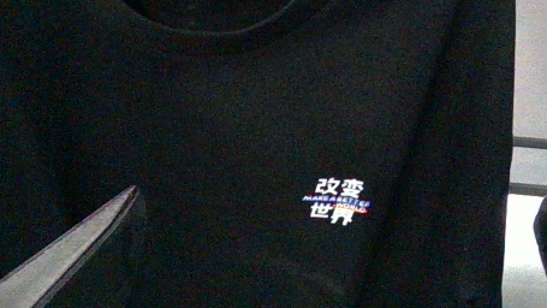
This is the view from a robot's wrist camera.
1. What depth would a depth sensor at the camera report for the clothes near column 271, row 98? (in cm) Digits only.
30.0
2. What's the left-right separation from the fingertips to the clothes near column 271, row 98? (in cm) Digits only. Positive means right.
-2.3
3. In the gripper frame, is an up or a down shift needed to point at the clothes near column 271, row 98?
down
